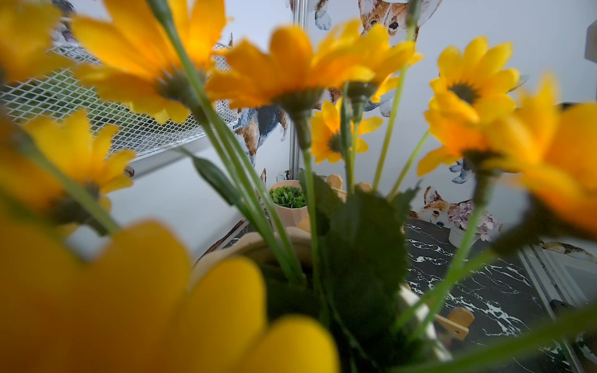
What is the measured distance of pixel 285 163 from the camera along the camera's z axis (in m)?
0.843

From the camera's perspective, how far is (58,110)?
0.562 feet

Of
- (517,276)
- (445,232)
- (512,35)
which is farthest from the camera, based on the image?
(445,232)

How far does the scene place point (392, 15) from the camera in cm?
55.0

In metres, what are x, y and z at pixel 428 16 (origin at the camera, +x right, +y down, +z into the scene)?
(0.350, -0.398, 0.532)

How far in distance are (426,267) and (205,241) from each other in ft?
1.873

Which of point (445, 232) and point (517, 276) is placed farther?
point (445, 232)

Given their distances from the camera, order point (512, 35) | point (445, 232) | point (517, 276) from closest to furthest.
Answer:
1. point (512, 35)
2. point (517, 276)
3. point (445, 232)

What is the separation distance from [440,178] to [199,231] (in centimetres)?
72.6

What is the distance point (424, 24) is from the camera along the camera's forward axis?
541mm

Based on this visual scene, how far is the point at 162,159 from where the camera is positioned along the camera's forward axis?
1.289ft

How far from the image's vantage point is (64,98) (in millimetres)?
171

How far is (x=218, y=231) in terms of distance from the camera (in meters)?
0.578

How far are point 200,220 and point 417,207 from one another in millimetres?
691

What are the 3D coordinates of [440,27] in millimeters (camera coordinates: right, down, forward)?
(378, -369, 528)

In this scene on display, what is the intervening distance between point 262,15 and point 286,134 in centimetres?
35.2

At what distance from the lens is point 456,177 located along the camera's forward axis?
63.6 cm

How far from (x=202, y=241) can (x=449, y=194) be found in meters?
0.748

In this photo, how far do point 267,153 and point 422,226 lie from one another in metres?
0.543

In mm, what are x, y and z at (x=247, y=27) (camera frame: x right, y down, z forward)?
(-107, -344, 494)

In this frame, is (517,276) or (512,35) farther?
(517,276)

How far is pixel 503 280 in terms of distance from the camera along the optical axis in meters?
0.503
